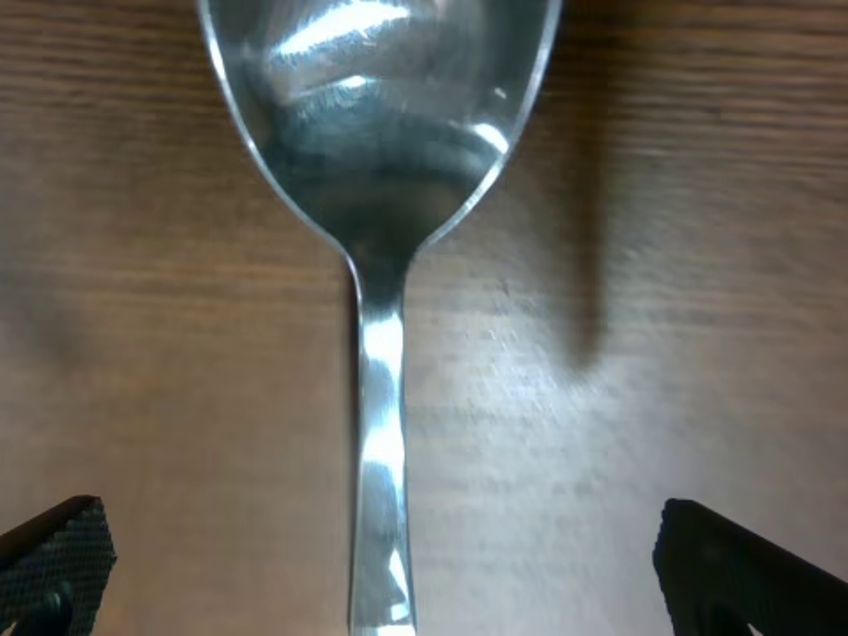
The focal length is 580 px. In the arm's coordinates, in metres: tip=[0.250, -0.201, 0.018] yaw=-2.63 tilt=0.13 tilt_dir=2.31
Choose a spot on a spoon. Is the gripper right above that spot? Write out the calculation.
Spoon: pixel (384, 89)
Where the gripper would land: (372, 424)
Gap right in the picture: about 0.002 m
Gap up in the picture: about 0.064 m
Picture right, in the arm's axes = (cos(yaw), sin(yaw)) = (cos(-2.63), sin(-2.63)) = (-0.872, -0.490)
Picture up, in the arm's axes = (-sin(yaw), cos(yaw)) = (0.490, -0.872)
Move = gap right * picture right + gap up * picture up = 0.002 * (-0.872, -0.490) + 0.064 * (0.490, -0.872) = (0.030, -0.057) m
New position = tip + move = (0.250, -0.201) + (0.030, -0.057) = (0.280, -0.258) m
Distance to move = sqrt(0.030^2 + (-0.057)^2) = 0.064 m
Lined up (within 0.02 m)? 0.064 >= 0.02, so no
